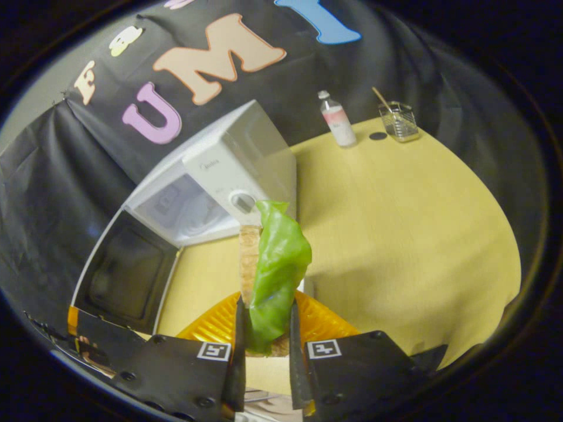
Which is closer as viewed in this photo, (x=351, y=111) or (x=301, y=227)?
(x=301, y=227)

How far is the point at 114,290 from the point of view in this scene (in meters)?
0.27

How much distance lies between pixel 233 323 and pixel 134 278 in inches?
17.09

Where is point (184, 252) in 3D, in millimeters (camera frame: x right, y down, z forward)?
(-283, 140, 484)

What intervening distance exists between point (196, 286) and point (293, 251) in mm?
372

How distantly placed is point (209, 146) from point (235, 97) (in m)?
0.40

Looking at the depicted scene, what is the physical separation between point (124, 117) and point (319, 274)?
0.98 metres

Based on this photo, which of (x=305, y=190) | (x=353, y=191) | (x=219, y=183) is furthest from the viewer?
(x=305, y=190)

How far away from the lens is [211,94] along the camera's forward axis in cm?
47.0

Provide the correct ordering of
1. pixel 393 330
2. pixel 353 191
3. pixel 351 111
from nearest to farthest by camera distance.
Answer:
pixel 393 330, pixel 353 191, pixel 351 111

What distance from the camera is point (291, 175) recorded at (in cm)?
42.4

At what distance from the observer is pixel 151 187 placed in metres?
0.35

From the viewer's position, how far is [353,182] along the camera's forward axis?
372 mm

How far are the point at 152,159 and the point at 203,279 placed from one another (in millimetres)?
714

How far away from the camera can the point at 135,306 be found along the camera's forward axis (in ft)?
0.99

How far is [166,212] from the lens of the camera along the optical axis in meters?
0.49

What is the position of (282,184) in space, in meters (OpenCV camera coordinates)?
(0.002, -0.059, 0.361)

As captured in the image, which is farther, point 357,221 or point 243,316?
point 357,221

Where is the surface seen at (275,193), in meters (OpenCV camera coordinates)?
(-0.009, -0.034, 0.319)

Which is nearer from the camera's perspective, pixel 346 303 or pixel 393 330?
pixel 393 330

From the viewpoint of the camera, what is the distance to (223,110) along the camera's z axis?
20.56 inches

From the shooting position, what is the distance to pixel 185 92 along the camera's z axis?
45.4cm

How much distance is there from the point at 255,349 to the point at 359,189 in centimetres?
35.0
